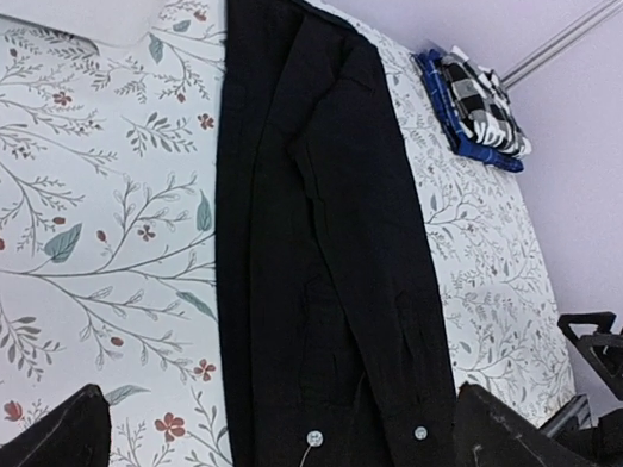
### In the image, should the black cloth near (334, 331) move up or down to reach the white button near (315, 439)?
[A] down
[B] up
A

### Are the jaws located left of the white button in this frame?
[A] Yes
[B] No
A

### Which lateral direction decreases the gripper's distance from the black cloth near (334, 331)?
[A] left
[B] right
B

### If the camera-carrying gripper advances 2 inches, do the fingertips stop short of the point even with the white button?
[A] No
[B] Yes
B

